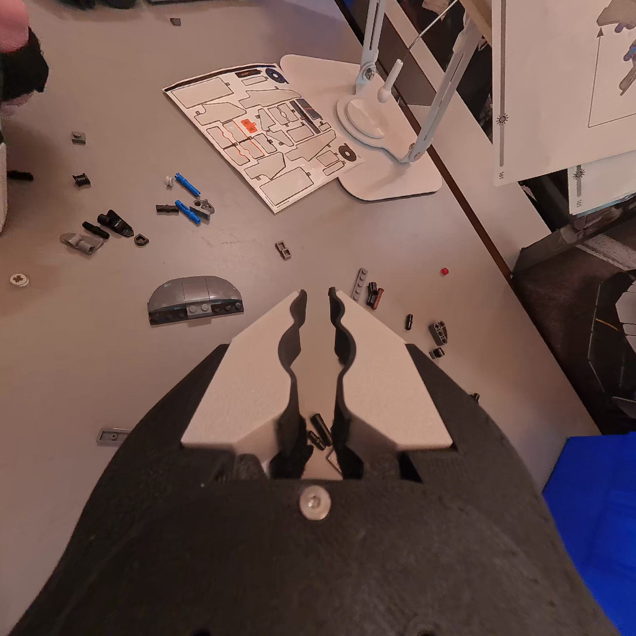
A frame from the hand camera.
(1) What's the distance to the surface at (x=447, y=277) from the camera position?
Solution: 12.2 inches from the camera.
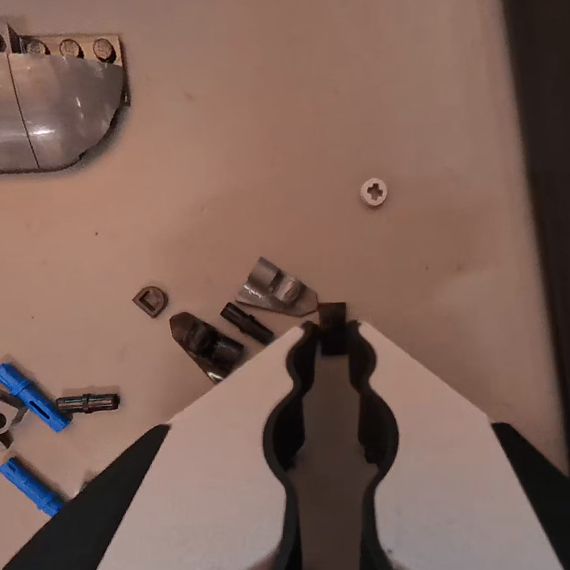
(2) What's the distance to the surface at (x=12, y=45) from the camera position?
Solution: 5.7 inches from the camera.
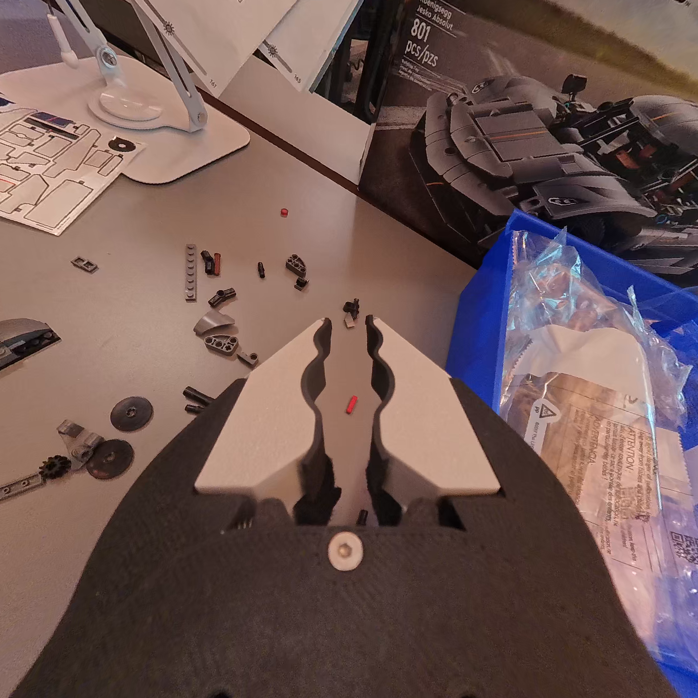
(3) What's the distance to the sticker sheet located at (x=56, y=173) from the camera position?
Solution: 10.9 inches from the camera.
